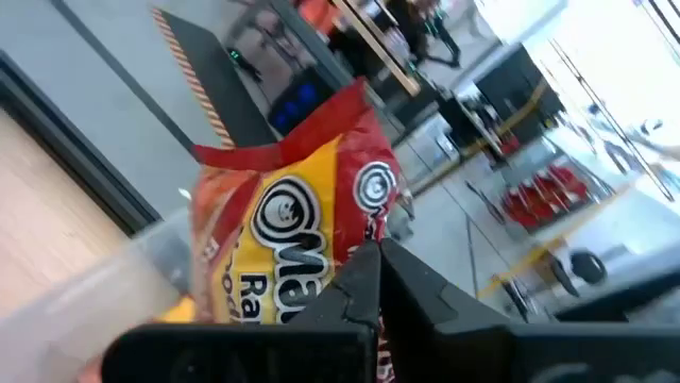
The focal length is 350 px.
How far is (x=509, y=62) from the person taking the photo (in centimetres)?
229.9

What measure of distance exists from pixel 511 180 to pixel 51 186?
5.263 metres

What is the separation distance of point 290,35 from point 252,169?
2637 millimetres

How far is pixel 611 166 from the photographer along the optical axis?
4.202 metres

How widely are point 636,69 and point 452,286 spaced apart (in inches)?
188.35

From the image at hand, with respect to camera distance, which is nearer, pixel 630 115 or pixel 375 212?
pixel 375 212

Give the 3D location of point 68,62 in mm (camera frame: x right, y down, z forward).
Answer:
(-1068, -511, 1330)

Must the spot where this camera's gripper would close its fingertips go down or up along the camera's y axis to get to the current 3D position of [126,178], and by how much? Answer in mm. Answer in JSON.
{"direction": "up", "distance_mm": 30}

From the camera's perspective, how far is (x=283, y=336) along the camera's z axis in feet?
0.113

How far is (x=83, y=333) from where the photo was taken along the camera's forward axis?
204 millimetres

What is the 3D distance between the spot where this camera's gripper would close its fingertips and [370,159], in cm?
3.0

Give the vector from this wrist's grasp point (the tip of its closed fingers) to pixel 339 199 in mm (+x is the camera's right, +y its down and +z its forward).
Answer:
(-11, -16, 3)

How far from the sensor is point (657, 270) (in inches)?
160.43

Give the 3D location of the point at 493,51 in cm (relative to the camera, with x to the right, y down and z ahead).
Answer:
(155.1, -144.8, 350.0)

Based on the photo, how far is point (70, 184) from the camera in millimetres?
249

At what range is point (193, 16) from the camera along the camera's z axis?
7.664ft

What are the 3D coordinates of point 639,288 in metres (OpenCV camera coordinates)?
(3.538, 1.138, 4.056)

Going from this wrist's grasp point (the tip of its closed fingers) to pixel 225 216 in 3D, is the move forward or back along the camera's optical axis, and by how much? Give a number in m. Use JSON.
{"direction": "forward", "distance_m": 0.026}

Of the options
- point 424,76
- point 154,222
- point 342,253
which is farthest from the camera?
point 424,76

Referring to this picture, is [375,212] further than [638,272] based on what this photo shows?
No

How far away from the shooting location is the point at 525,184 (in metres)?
4.819

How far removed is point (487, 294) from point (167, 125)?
10.843 feet

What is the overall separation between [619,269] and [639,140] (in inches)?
62.76

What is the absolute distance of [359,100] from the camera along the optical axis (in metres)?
0.120

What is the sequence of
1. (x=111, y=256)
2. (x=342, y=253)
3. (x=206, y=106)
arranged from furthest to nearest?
(x=206, y=106), (x=111, y=256), (x=342, y=253)

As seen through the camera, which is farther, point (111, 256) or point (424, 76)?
point (424, 76)

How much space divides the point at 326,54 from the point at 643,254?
15.172 feet
